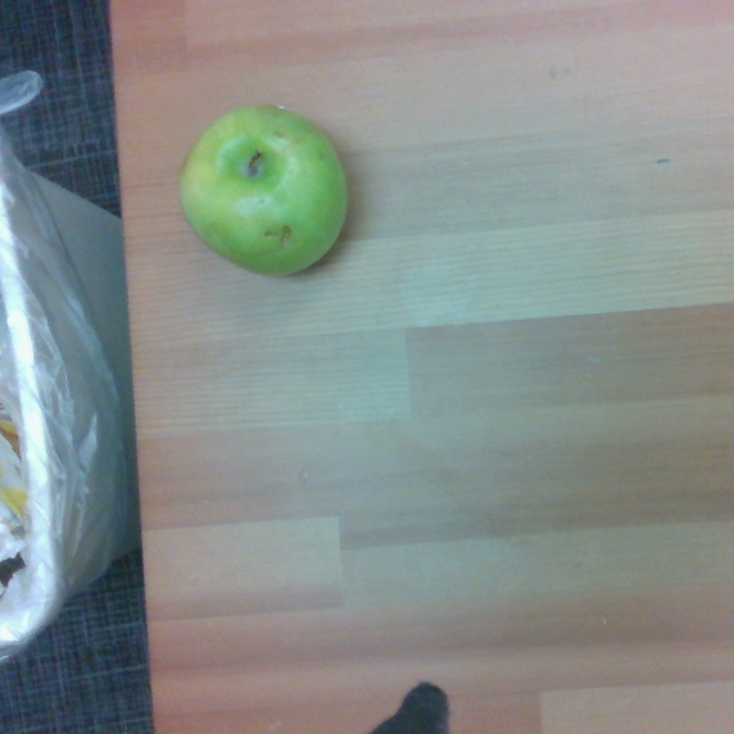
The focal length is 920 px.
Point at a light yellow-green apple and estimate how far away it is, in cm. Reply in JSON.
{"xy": [263, 188], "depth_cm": 38.6}
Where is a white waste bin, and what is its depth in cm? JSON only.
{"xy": [38, 428], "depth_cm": 52.6}
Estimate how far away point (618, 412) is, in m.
0.440
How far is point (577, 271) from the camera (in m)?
0.443
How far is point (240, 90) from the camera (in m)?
0.451
